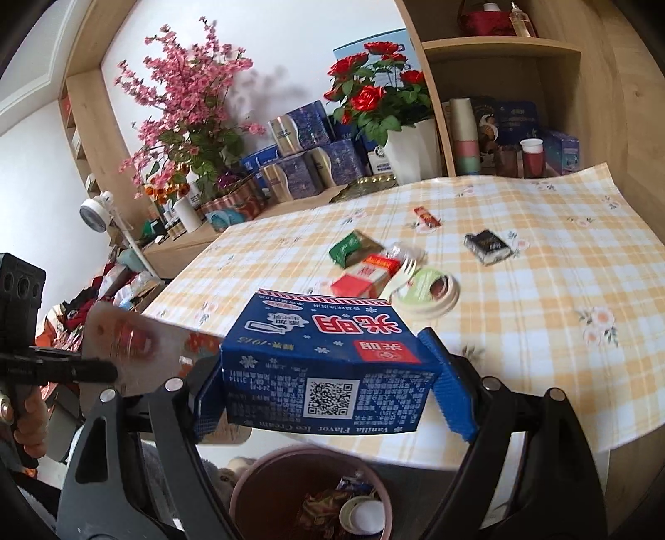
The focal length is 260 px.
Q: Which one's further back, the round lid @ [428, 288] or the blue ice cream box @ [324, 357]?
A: round lid
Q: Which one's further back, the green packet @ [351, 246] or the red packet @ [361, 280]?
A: green packet
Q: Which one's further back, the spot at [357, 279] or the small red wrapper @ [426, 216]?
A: small red wrapper @ [426, 216]
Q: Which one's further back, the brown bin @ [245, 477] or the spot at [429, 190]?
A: spot at [429, 190]
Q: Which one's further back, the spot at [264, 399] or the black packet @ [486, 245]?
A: black packet @ [486, 245]
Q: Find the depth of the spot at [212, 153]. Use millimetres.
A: 1045
